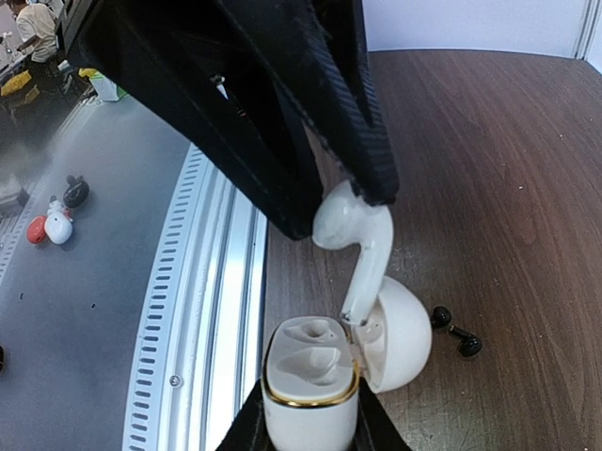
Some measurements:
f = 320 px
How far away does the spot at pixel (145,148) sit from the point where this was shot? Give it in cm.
about 45.6 cm
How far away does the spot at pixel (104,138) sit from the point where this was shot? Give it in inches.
about 20.1 in
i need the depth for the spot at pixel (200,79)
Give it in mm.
about 62 mm
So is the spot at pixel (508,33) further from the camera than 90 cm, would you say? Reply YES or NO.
NO
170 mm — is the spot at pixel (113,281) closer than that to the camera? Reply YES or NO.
NO
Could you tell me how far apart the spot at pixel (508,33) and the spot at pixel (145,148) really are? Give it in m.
about 0.756 m
